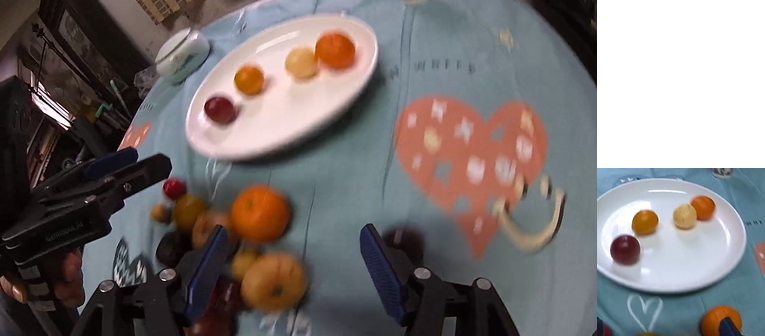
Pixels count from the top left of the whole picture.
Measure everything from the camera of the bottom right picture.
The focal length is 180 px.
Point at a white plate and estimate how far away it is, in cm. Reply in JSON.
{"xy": [719, 275], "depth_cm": 19.8}
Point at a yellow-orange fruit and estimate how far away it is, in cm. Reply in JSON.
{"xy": [645, 222], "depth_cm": 25.0}
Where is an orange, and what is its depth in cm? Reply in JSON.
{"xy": [702, 207], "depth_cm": 27.3}
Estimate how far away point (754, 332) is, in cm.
19.6
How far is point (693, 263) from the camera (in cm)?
24.5
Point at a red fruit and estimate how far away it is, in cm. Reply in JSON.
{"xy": [625, 250], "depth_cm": 21.6}
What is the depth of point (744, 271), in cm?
24.5
